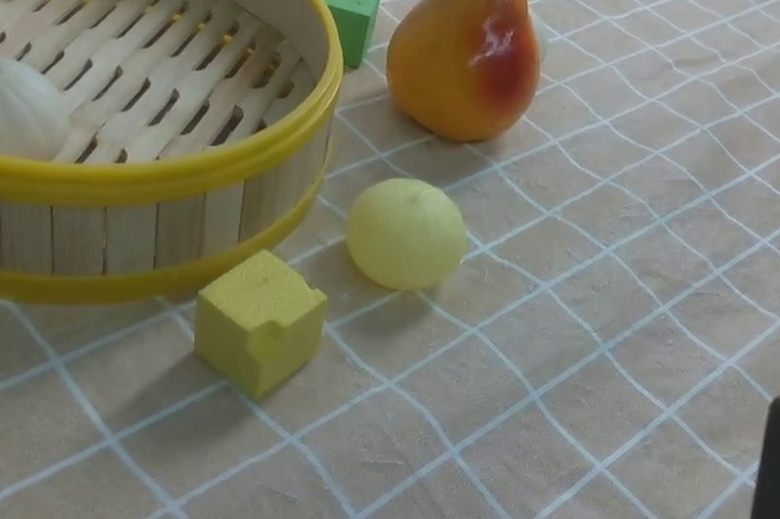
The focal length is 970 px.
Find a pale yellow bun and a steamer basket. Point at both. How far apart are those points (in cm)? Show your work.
Pale yellow bun: at (404, 233), depth ≈ 42.2 cm
Steamer basket: at (77, 181), depth ≈ 35.0 cm
Difference in the image plane ≈ 11.5 cm
Depth difference = 42.2 - 35.0 = 7.2 cm
Distance = sqrt(difference in the image plane^2 + depth difference^2) = sqrt(11.5^2 + 7.2^2) = 13.6 cm
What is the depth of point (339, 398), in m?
0.39
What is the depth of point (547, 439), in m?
0.40
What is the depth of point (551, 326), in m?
0.46
